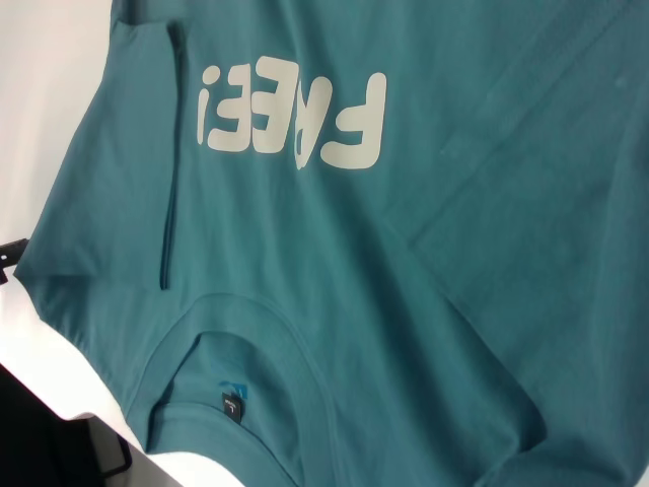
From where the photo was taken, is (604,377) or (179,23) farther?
(179,23)

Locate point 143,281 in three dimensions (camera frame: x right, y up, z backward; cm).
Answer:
(-12.9, -2.5, -42.7)

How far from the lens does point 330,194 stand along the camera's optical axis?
304mm

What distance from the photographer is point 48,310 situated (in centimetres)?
51.5

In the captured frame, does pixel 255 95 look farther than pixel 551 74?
Yes

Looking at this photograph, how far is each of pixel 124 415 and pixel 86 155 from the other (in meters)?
0.200

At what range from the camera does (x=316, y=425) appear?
301 mm

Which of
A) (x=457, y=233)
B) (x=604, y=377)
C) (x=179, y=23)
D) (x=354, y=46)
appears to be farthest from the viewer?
(x=179, y=23)

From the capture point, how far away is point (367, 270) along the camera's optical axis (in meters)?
0.284

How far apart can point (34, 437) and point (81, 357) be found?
0.318 meters

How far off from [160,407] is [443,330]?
0.220m

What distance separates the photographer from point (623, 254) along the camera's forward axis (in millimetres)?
208

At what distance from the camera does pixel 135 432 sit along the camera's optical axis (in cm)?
40.9

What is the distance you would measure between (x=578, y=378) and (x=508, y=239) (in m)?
0.057

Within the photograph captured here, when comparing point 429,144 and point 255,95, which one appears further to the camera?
point 255,95

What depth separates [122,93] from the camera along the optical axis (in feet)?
1.544

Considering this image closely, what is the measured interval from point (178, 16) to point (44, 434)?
558mm

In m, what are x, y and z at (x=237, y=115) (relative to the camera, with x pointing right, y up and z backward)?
(-0.055, 0.079, -0.370)

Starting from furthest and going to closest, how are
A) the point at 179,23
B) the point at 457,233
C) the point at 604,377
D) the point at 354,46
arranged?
the point at 179,23 → the point at 354,46 → the point at 457,233 → the point at 604,377

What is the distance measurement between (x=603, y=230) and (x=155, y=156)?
1.019 feet

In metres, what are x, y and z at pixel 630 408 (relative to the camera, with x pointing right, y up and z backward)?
(0.098, -0.053, -0.203)

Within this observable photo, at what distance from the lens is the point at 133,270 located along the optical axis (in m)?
0.438

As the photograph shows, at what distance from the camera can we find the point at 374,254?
0.283 metres
